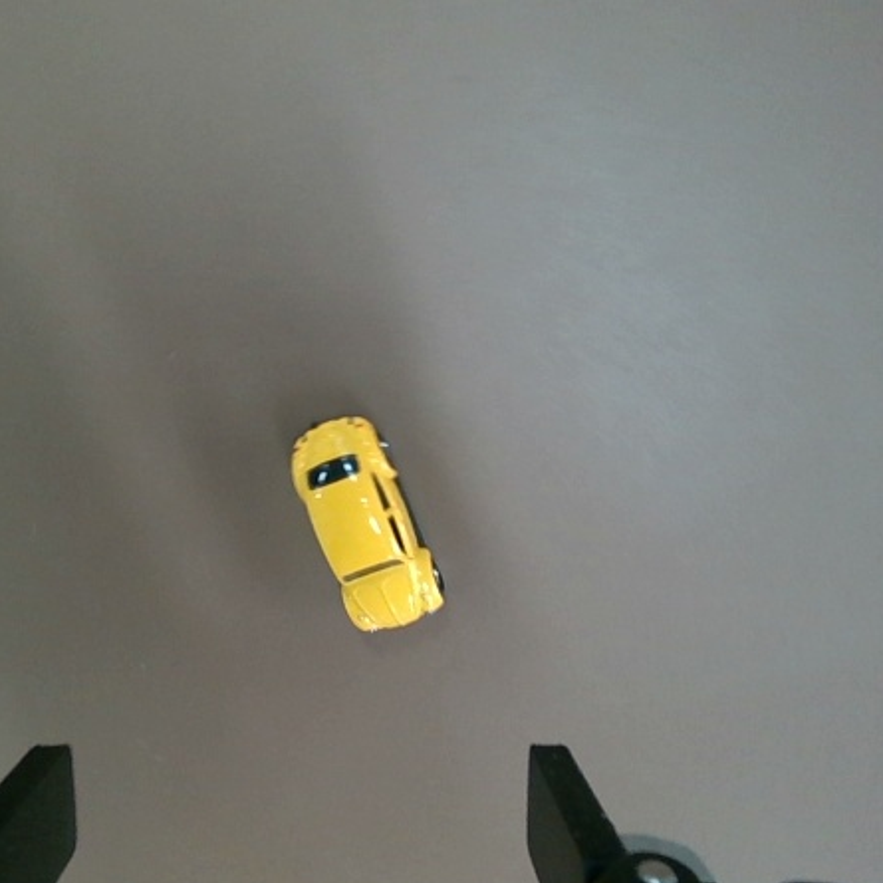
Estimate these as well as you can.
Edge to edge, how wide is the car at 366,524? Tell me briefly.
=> The estimated width of the car at 366,524 is 4.5 cm.
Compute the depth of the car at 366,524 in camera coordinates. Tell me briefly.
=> The depth of the car at 366,524 is 34.7 cm.
